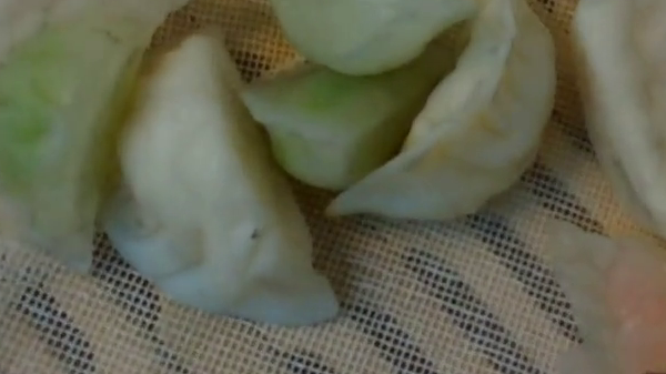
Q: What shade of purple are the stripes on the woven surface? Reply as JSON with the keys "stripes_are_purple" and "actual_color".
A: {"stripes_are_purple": false, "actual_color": "dark grey or black"}
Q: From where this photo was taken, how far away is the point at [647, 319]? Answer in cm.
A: 18.4 cm
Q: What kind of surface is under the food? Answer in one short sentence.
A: The food is on a tan woven mesh surface.
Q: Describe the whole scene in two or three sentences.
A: Several pale, dumpling-like pieces of food are spread across a patterned woven surface, seen close up. Most are whitish, some have a green tint, and a few are cut off by the edges of the photo. A blurry pinkish-orange patch shows at the lower right.
